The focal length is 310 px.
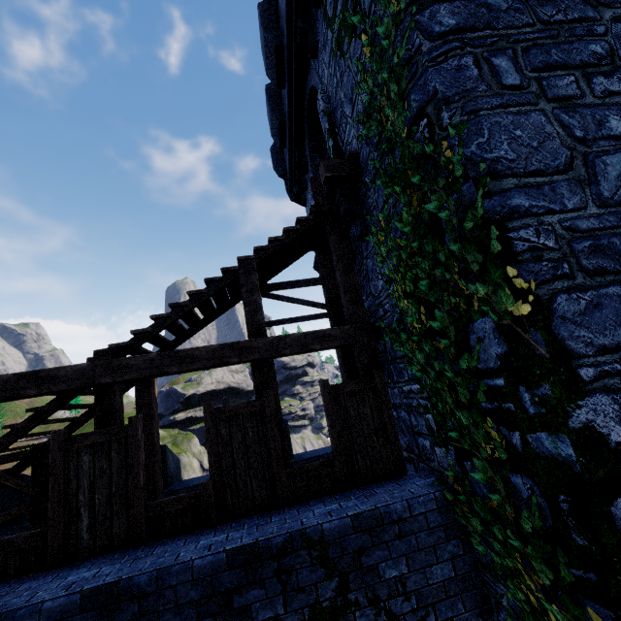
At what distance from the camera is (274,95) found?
1170 centimetres

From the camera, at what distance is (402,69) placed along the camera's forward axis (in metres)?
3.65

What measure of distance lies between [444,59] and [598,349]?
321 cm

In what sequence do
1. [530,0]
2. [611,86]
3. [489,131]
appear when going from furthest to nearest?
[530,0] > [611,86] > [489,131]

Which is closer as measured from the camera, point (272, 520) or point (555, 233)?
point (555, 233)

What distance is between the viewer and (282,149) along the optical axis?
13.8 m

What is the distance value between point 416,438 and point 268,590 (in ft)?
9.84

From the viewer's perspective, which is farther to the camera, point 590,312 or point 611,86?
point 611,86

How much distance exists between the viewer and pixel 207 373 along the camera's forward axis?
7962cm

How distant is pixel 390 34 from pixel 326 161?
201cm

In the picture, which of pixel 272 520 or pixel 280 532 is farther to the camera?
pixel 272 520

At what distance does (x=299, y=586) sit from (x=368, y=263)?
504 cm

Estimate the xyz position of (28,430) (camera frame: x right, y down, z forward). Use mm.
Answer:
(-4610, 1960, 5078)

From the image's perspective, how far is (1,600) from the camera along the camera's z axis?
3.45 meters

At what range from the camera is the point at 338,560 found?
3689 millimetres

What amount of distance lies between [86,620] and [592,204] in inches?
255

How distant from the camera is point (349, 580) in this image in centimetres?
365

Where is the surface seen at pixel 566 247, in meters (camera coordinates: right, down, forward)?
(2.23, -0.55, 2.71)

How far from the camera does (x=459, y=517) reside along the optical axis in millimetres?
3670

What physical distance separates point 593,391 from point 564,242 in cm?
127

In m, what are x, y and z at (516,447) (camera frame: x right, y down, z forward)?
(1.88, 1.25, 2.83)

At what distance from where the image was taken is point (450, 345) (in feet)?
12.0

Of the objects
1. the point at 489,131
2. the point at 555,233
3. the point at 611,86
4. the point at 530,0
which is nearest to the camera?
the point at 555,233
